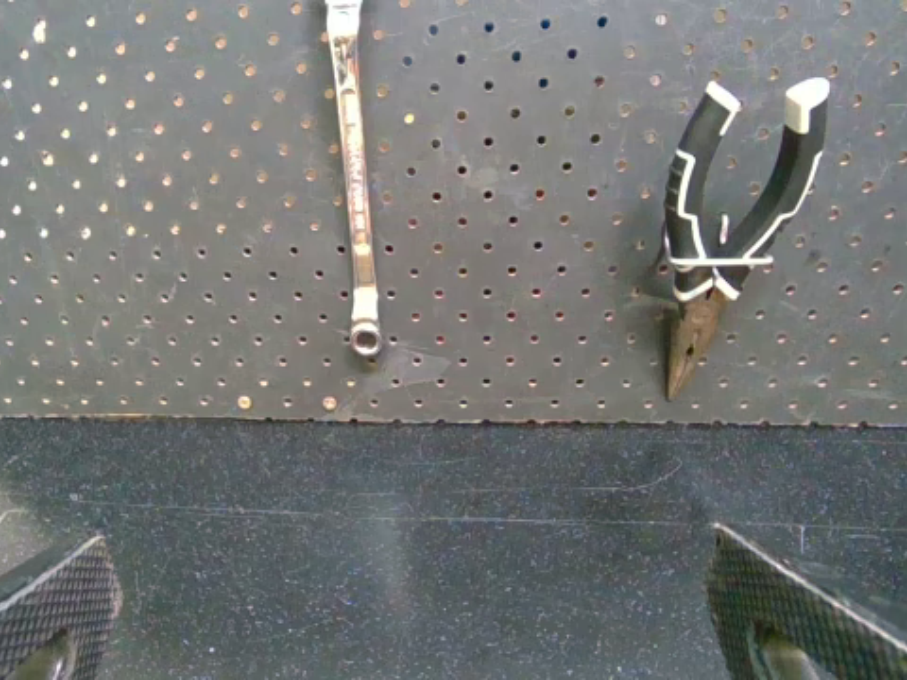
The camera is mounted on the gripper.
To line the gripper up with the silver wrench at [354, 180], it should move 3.6 cm left and 0.9 cm up.
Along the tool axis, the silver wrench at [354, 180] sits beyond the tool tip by 24.1 cm.
